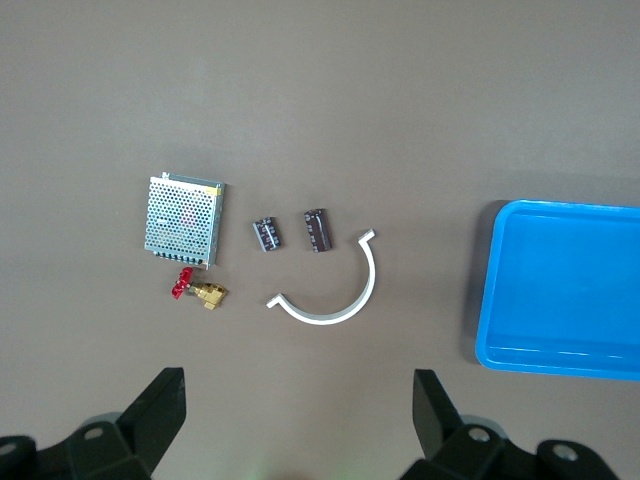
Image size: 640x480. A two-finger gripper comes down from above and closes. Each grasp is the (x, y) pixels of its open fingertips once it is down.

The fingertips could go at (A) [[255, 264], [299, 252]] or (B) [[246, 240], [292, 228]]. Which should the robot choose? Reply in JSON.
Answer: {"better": "B", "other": "misses"}

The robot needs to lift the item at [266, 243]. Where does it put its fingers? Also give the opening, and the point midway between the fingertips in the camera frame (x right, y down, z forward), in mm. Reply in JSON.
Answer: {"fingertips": [[254, 238], [283, 227]], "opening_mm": 48, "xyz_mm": [-83, -17, 595]}

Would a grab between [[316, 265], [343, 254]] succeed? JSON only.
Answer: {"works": false, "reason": "misses"}

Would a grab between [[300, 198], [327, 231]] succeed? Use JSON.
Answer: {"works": false, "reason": "finger_hits_object"}

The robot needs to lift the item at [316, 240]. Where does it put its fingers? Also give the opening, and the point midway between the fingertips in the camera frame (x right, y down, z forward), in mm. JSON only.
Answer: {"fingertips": [[303, 234], [333, 225]], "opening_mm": 47, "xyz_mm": [-7, -22, 592]}

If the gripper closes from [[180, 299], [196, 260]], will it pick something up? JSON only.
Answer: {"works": false, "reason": "blocked"}

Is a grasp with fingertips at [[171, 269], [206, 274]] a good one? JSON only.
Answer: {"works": true}

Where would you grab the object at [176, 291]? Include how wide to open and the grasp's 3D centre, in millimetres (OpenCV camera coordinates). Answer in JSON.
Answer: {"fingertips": [[176, 275], [198, 284]], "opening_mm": 37, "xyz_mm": [-214, 56, 610]}

